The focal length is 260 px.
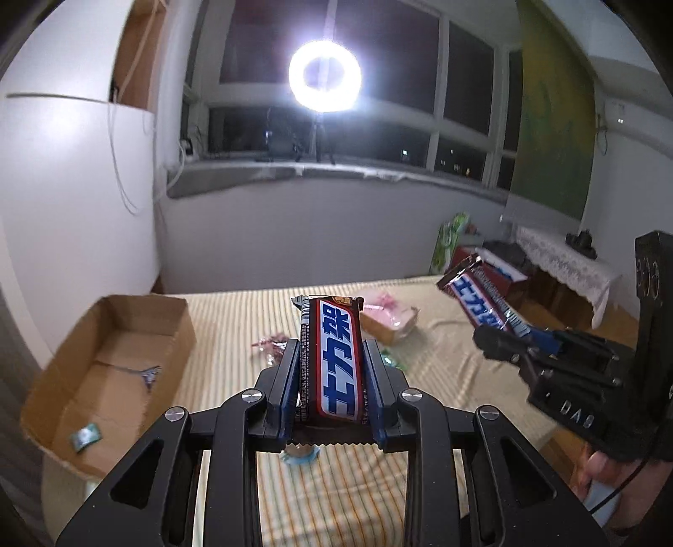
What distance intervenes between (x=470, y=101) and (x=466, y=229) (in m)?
1.406

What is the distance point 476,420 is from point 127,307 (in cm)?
41.5

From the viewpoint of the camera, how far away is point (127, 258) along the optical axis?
1.586 ft

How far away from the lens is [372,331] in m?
0.372

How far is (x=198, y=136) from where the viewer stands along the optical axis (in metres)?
1.137

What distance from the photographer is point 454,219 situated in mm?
1014

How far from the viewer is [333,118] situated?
4.479 ft

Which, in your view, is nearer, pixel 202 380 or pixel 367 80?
pixel 202 380

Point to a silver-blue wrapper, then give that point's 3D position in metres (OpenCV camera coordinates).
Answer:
(147, 374), at (-0.229, 0.118, 0.247)

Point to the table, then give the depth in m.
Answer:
[441, 378], 0.307 m

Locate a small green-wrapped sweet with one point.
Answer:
(85, 438)

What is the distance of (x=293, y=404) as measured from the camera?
8.3 cm

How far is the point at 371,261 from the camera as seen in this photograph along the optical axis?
101.7 cm

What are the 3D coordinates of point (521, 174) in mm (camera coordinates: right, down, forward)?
(953, -530, 961)

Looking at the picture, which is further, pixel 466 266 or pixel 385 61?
pixel 385 61

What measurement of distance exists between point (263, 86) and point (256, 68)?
134 millimetres

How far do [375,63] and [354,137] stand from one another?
0.581m

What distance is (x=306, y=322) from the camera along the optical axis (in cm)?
11.3

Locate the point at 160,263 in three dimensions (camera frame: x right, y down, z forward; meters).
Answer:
(-0.573, -0.056, 0.725)

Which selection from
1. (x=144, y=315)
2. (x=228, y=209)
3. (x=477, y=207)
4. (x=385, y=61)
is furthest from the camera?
(x=385, y=61)

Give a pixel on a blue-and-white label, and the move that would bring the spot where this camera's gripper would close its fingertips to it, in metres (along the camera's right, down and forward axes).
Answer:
(332, 357), offset (0.000, -0.004, -0.029)
